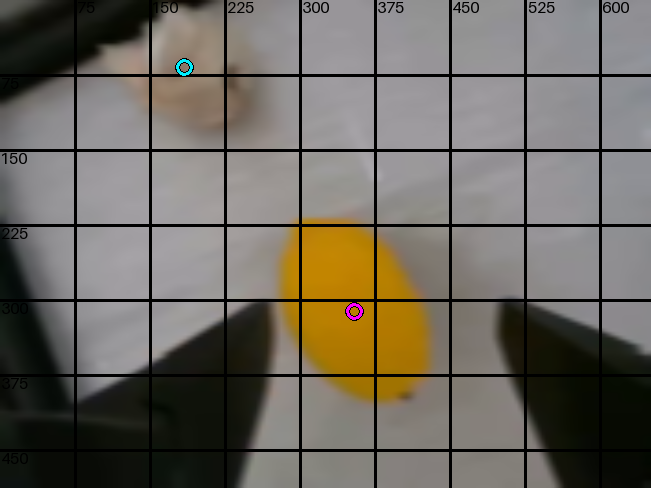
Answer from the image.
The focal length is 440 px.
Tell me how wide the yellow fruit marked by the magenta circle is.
42 mm
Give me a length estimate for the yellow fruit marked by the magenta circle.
70 mm
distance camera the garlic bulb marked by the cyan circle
149 mm
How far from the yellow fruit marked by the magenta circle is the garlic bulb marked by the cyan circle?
100 mm
